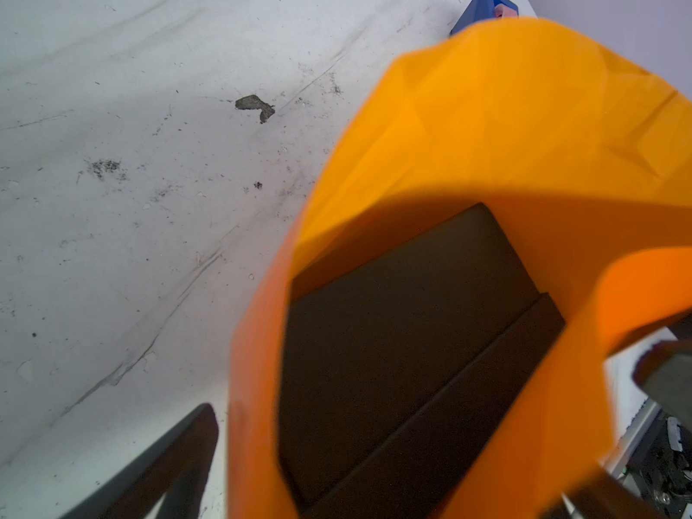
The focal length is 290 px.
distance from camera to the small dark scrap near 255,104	266 millimetres.
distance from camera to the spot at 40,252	189 millimetres.
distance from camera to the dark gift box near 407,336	110 millimetres.
